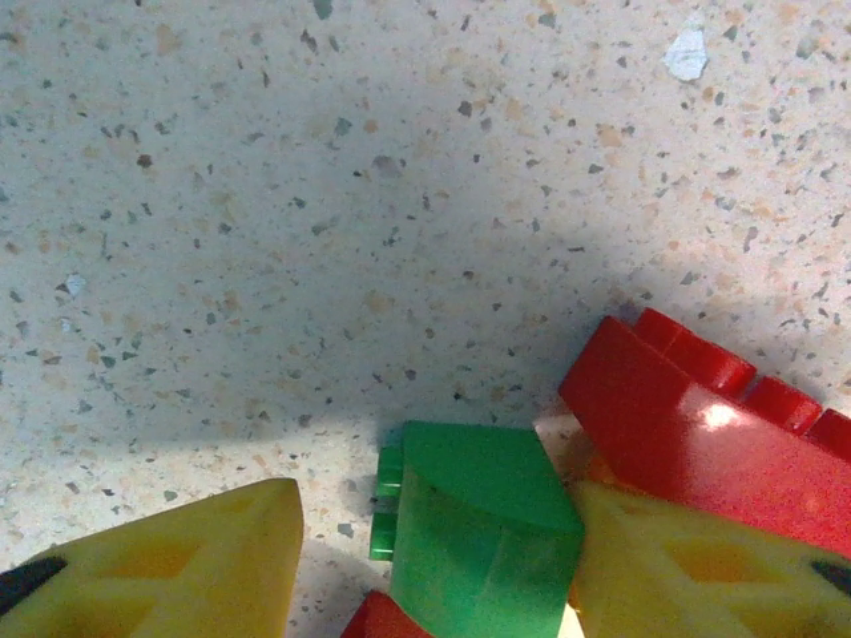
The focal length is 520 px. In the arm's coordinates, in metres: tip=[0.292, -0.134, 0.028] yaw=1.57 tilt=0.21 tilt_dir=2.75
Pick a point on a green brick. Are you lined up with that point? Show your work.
Green brick: pixel (486, 519)
Where the gripper would land: (432, 508)
Offset right in the image ≈ 0.008 m
Offset up in the image ≈ 0.004 m
Image right, in the arm's axes = (cos(yaw), sin(yaw)) = (cos(1.57), sin(1.57)) = (0.001, 1.000)
Image up, in the arm's axes = (-sin(yaw), cos(yaw)) = (-1.000, 0.001)
Move = offset right × image right + offset up × image up = 0.008 × (0.001, 1.000) + 0.004 × (-1.000, 0.001) = (-0.004, 0.008) m
Target = tip + move = (0.292, -0.134) + (-0.004, 0.008) = (0.288, -0.126) m
Length of the move = √((-0.004)² + 0.008²) = 0.009 m
Lined up (within 0.02 m)? 0.009 < 0.02, so yes
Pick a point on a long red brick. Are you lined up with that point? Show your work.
Long red brick: pixel (692, 432)
Where the gripper would land: (432, 508)
Offset right in the image ≈ 0.041 m
Offset up in the image ≈ 0.018 m
Image right, in the arm's axes = (cos(yaw), sin(yaw)) = (cos(1.57), sin(1.57)) = (0.001, 1.000)
Image up, in the arm's axes = (-sin(yaw), cos(yaw)) = (-1.000, 0.001)
Move = offset right × image right + offset up × image up = 0.041 × (0.001, 1.000) + 0.018 × (-1.000, 0.001) = (-0.018, 0.041) m
Target = tip + move = (0.292, -0.134) + (-0.018, 0.041) = (0.274, -0.093) m
Length of the move = √((-0.018)² + 0.041²) = 0.045 m
Lined up (within 0.02 m)? 0.045 ≥ 0.02, so no
